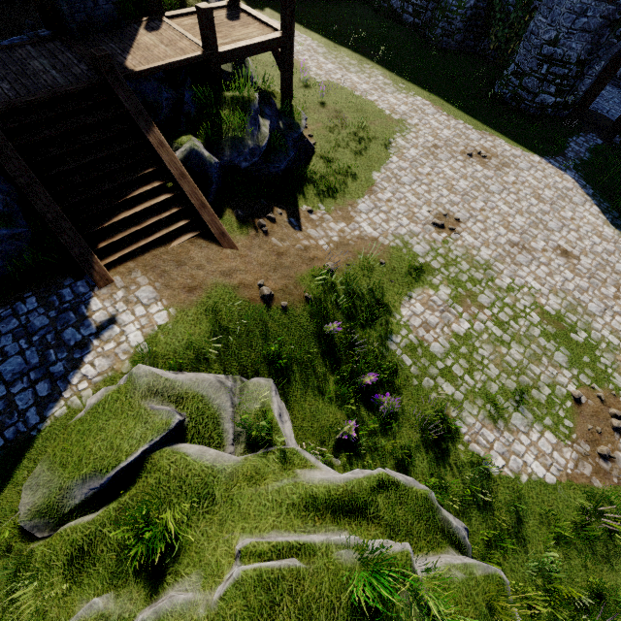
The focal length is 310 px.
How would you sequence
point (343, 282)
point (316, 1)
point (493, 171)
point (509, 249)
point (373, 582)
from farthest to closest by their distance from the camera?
point (316, 1) → point (493, 171) → point (509, 249) → point (343, 282) → point (373, 582)

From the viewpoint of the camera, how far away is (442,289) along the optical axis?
34.4 feet

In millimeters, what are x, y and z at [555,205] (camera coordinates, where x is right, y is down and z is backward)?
(10541, -4530, -13359)

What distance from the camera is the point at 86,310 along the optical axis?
271 inches

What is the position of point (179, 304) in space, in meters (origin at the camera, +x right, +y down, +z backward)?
(-3.10, -0.15, -7.32)

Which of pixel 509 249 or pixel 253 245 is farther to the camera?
pixel 509 249

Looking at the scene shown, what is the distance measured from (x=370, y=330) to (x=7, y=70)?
11.6 metres

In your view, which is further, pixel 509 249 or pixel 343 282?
pixel 509 249

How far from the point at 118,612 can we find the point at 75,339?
4796 millimetres

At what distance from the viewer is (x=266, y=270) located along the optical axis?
28.5ft

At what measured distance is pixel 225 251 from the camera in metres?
8.41

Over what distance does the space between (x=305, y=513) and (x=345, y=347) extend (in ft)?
15.0

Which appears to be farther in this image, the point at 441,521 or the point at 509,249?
the point at 509,249

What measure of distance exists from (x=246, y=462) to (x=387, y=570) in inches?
109

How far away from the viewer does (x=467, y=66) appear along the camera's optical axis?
2012cm

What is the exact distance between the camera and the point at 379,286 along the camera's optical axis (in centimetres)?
1038

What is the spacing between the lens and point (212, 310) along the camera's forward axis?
7484 mm

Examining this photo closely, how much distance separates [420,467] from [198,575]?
17.7ft

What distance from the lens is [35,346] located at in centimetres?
636

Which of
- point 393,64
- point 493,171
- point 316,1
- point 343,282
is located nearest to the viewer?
point 343,282

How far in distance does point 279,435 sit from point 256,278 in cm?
409

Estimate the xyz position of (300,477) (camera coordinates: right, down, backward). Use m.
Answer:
(-0.18, 2.99, -5.54)

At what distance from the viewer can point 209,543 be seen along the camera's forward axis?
4.71m
